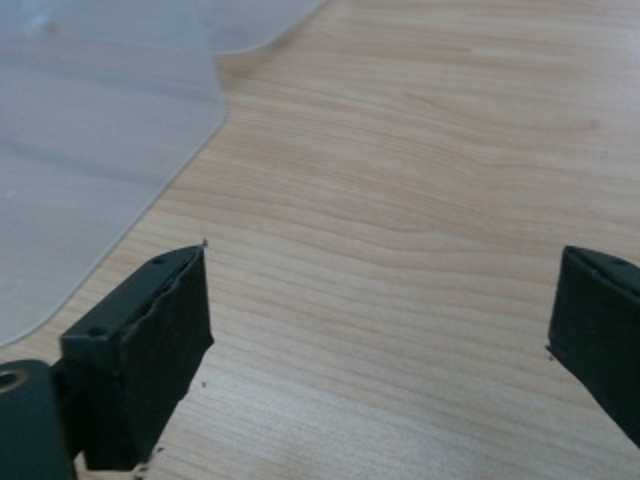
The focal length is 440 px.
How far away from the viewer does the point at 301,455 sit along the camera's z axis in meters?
0.130

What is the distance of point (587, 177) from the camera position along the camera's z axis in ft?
0.619

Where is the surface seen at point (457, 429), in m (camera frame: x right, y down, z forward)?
(0.042, 0.057, 0.129)

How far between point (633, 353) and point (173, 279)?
0.083 m

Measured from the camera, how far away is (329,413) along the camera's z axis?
0.450 ft

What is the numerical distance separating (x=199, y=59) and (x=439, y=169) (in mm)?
188

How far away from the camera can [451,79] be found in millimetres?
249

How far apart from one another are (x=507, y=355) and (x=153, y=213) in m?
0.161

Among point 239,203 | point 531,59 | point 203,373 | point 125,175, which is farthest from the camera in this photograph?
point 531,59

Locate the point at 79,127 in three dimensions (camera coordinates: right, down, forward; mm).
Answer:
(-139, -65, 256)

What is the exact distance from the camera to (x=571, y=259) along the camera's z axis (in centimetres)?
8.7

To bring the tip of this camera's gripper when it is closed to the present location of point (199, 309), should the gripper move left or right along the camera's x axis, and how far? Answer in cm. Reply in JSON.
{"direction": "left", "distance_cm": 4.0}

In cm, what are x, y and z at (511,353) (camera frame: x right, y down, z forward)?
(6.4, 3.8, 14.2)

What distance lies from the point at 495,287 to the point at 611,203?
0.070 m

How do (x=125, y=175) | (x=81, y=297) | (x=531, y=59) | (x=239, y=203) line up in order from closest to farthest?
(x=81, y=297)
(x=239, y=203)
(x=125, y=175)
(x=531, y=59)

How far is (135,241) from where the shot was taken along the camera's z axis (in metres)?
0.195

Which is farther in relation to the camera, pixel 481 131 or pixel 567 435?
pixel 481 131

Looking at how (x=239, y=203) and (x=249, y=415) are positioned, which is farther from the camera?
(x=239, y=203)

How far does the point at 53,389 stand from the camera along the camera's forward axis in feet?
0.201

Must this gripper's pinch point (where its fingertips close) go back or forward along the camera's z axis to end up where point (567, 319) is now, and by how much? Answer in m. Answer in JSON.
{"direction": "back", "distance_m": 0.022}

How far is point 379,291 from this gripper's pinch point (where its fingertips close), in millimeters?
54

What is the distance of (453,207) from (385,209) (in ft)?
0.097

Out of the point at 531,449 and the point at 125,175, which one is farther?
the point at 125,175

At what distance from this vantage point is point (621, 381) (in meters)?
0.075

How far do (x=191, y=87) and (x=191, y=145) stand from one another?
0.196 ft

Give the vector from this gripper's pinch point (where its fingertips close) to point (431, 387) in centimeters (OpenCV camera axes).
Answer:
(2.1, 4.1, 2.6)

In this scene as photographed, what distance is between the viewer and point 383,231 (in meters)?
0.182
